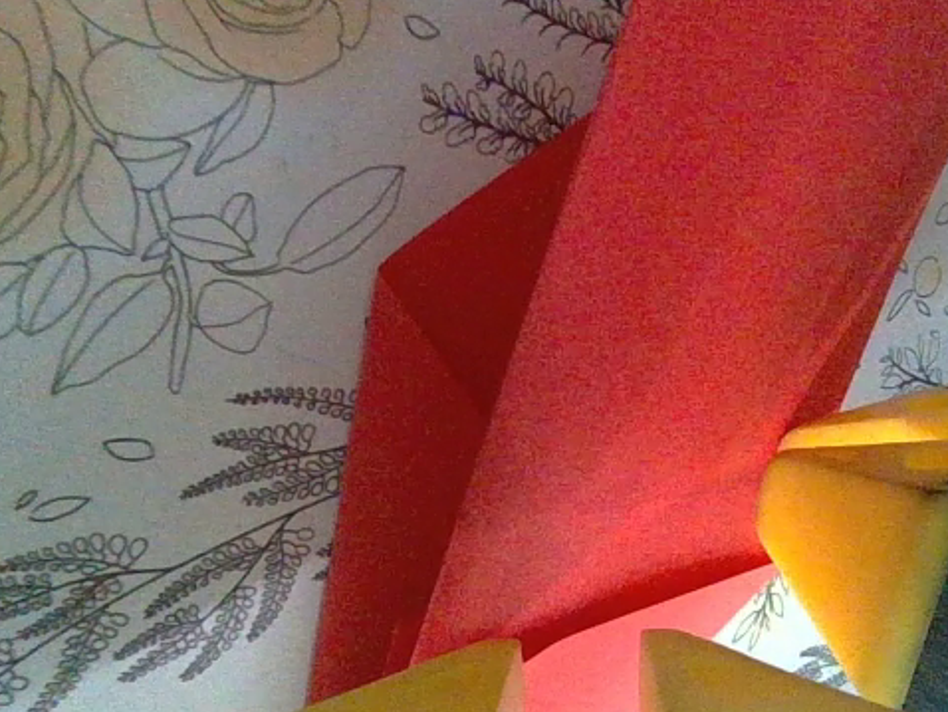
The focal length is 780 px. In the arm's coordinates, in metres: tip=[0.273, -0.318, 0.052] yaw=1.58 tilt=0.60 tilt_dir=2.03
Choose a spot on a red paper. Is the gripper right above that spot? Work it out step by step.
Red paper: pixel (558, 455)
Where the gripper would land: (507, 604)
Offset right in the picture ≈ 0.008 m
Offset up in the picture ≈ 0.021 m
Picture right, in the arm's axes = (cos(yaw), sin(yaw)) = (cos(1.58), sin(1.58)) = (-0.009, 1.000)
Picture up, in the arm's axes = (-sin(yaw), cos(yaw)) = (-1.000, -0.009)
Move = offset right × picture right + offset up × picture up = 0.008 × (-0.009, 1.000) + 0.021 × (-1.000, -0.009) = (-0.021, 0.008) m
New position = tip + move = (0.273, -0.318) + (-0.021, 0.008) = (0.252, -0.310) m
Length of the move = √((-0.021)² + 0.008²) = 0.022 m
Lined up (within 0.02 m)? 0.022 ≥ 0.02, so no
